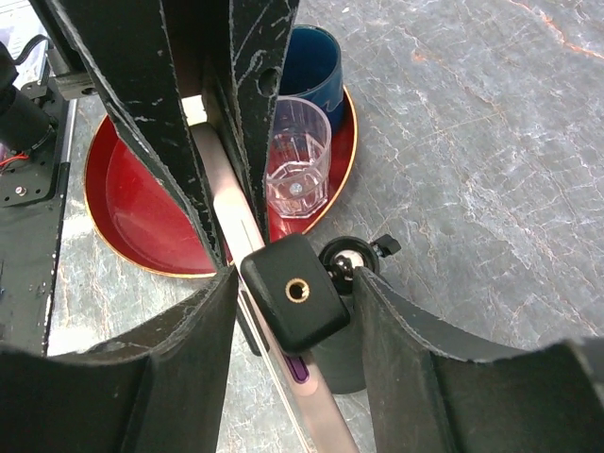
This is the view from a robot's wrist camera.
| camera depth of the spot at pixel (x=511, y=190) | 34 cm |
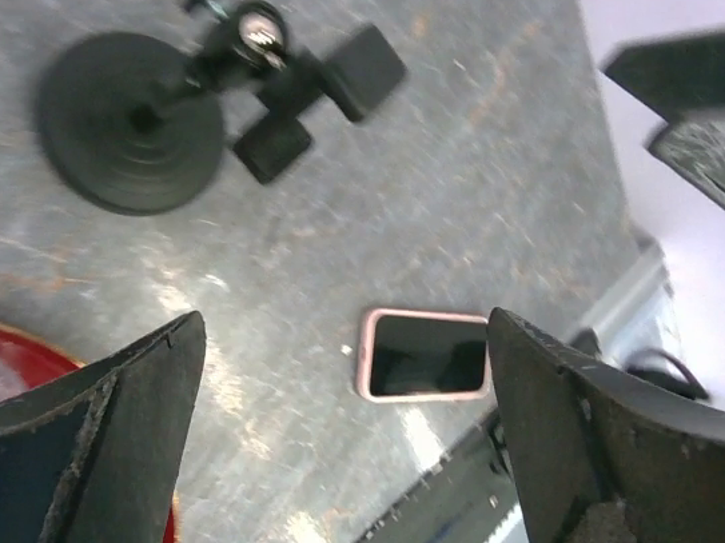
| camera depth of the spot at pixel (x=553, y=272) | 59 cm |
